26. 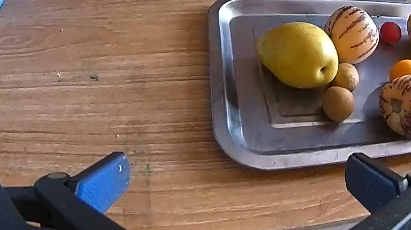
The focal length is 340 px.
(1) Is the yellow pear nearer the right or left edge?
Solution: right
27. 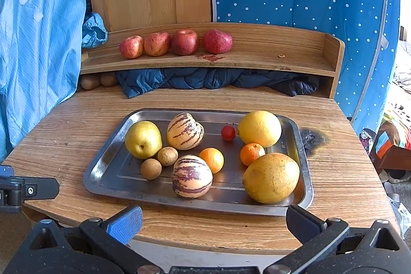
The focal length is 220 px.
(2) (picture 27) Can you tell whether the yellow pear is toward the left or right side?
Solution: left
